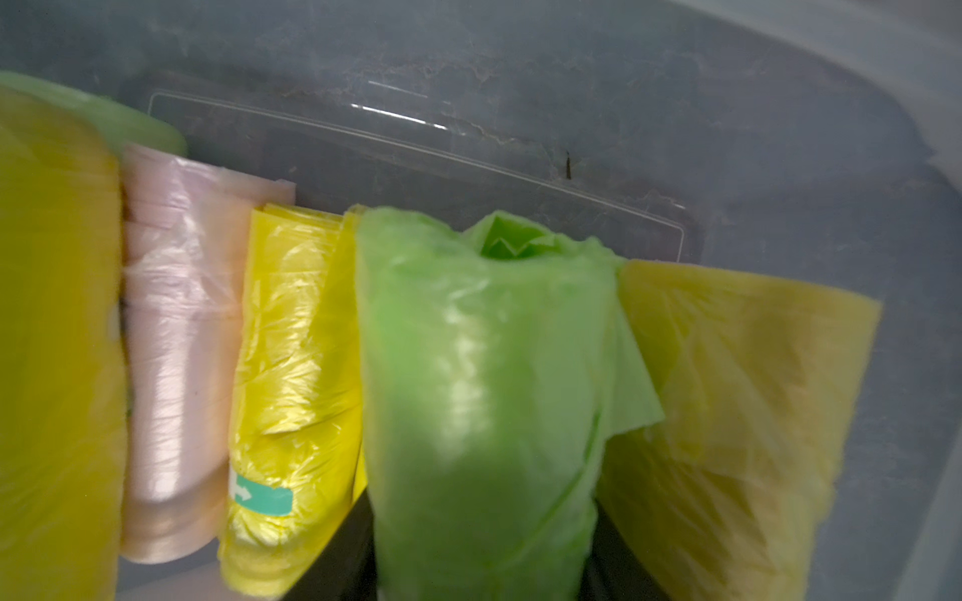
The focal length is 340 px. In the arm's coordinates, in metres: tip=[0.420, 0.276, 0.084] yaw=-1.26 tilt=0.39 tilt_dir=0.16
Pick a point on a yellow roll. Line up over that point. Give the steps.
Yellow roll: pixel (295, 418)
Spot straight below the gripper: (467, 388)
Error right in the image ≈ -0.058 m
Error up in the image ≈ 0.010 m (measured in the arm's xy plane; from this camera angle, the point appears below the landing spot)
Image right, in the arm's axes = (cos(yaw), sin(yaw)) = (cos(-1.26), sin(-1.26)) = (0.306, -0.952)
Image up, in the arm's axes = (-sin(yaw), cos(yaw)) = (0.952, 0.306)
Move = error right · image right + error up · image up = -0.058 · (0.306, -0.952) + 0.010 · (0.952, 0.306) = (-0.008, 0.058) m
Target = tip + move = (0.420, 0.276) + (-0.008, 0.058) = (0.412, 0.334) m
Distance to move = √((-0.008)² + 0.058²) = 0.059 m
Lined up before the move (within 0.02 m)? 0.059 ≥ 0.02, so no
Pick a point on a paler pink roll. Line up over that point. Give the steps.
Paler pink roll: pixel (192, 203)
Spot straight below the gripper: (467, 388)
Error right in the image ≈ -0.087 m
Error up in the image ≈ 0.074 m
Image right, in the arm's axes = (cos(yaw), sin(yaw)) = (cos(-1.26), sin(-1.26)) = (0.306, -0.952)
Image up, in the arm's axes = (-sin(yaw), cos(yaw)) = (0.952, 0.306)
Move = error right · image right + error up · image up = -0.087 · (0.306, -0.952) + 0.074 · (0.952, 0.306) = (0.044, 0.105) m
Target = tip + move = (0.420, 0.276) + (0.044, 0.105) = (0.464, 0.381) m
Distance to move = √(0.044² + 0.105²) = 0.114 m
Lined up before the move (within 0.02 m)? 0.114 ≥ 0.02, so no
